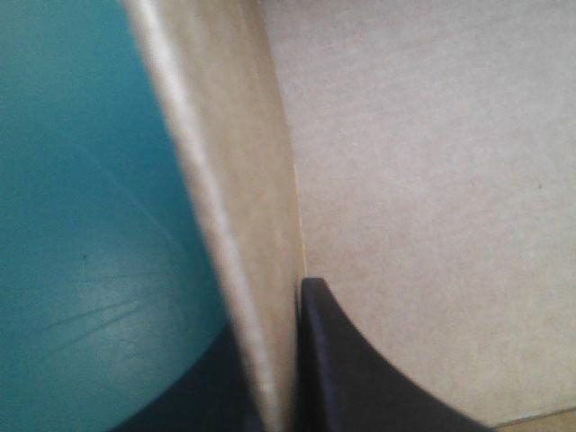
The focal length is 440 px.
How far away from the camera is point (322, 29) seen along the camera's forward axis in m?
0.197

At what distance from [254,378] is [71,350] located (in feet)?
0.549

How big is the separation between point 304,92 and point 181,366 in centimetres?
13.6

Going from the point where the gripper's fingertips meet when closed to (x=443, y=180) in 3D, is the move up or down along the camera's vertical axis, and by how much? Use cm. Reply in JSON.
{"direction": "up", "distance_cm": 3.7}

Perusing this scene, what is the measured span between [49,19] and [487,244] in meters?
0.213

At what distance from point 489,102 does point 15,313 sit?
9.16 inches

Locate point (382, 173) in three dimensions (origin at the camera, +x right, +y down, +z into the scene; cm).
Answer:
(4.3, -0.9, 19.7)

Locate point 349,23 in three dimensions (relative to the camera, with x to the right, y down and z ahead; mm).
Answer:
(29, -75, 197)

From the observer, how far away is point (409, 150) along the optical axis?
0.197m

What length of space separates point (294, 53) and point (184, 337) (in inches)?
5.41

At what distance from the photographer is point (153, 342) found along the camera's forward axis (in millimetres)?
204

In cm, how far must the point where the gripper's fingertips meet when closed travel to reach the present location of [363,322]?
8.0

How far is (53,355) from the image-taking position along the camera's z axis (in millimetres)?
207

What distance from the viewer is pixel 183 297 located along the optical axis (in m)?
0.202

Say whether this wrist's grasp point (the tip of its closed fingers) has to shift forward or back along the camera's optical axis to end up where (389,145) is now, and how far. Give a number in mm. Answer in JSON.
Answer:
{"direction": "forward", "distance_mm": 77}

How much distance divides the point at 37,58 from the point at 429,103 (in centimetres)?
17.2

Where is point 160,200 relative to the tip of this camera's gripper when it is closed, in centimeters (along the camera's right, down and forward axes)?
(-5.7, -2.9, 7.9)

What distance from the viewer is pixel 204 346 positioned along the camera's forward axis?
202mm

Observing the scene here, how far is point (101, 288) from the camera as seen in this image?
0.668ft

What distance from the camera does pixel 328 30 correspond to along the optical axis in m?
0.198

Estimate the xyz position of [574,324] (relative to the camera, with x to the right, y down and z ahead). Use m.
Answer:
(0.124, 0.056, 0.192)

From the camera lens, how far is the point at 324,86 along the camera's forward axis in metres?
0.199
